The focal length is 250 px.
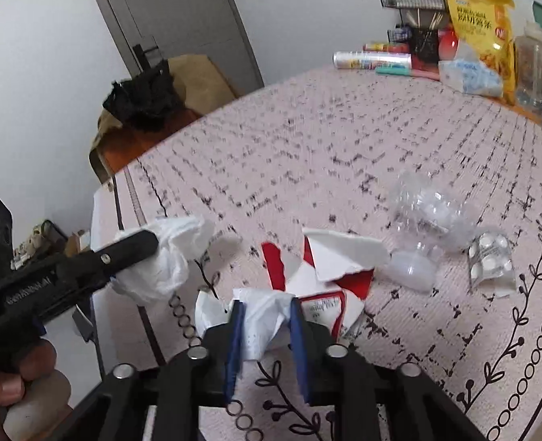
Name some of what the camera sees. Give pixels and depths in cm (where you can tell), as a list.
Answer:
- crushed clear plastic bottle [426,215]
- patterned tablecloth [345,147]: 27.3 cm
- pill blister pack [492,260]

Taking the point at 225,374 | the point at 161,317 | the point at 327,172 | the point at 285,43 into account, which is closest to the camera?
the point at 225,374

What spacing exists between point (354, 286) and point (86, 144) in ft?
5.944

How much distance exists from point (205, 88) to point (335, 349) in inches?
31.09

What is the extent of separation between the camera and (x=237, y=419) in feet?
0.358

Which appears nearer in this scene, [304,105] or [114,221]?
[114,221]

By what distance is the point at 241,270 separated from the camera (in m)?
0.188

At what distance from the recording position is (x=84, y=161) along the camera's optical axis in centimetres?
132.1

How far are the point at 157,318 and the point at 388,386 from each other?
0.176 metres

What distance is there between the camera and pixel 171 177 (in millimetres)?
341

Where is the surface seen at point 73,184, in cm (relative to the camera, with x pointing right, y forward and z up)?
(-138.7, 132.8, 28.9)

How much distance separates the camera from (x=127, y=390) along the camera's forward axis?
4.9cm

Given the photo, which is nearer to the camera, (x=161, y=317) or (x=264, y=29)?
(x=161, y=317)

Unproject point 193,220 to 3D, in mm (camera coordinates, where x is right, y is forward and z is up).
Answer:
(-55, 172, 0)

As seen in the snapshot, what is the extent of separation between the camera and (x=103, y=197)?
38.5 cm

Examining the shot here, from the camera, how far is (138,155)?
2.433 ft

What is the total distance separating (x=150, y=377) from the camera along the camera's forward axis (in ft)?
0.200

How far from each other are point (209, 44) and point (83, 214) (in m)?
1.549
